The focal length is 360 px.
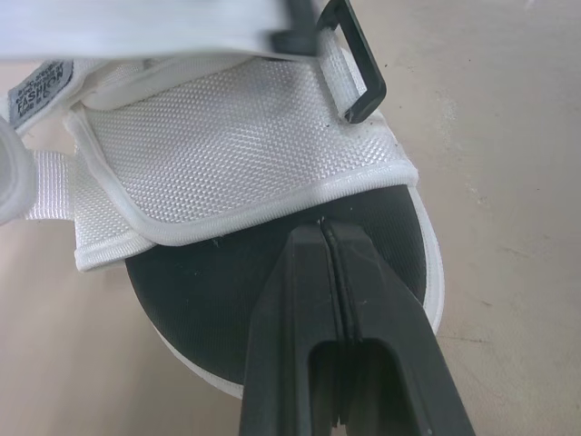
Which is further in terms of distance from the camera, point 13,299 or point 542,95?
point 13,299

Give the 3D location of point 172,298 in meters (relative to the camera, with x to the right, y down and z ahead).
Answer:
(-0.036, 0.024, 0.107)

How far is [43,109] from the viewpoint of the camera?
0.367ft

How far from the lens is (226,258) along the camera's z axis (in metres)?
0.104

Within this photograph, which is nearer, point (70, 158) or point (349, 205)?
point (349, 205)

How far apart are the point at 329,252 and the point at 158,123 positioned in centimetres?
7.6

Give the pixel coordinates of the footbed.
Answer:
(227, 299)

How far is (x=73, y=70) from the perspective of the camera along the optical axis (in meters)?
0.106

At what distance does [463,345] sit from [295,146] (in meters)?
0.070

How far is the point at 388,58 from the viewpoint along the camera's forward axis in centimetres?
16.3

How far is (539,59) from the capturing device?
5.28 inches

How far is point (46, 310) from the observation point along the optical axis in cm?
15.6

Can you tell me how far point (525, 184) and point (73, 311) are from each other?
17.6 cm

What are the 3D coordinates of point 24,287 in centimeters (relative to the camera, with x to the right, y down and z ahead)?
(-12.9, 3.4, 17.0)

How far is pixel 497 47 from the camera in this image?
145 millimetres

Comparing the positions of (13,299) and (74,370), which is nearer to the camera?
(74,370)

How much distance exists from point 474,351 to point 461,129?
0.255 ft

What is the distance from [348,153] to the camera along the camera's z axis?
9.9cm
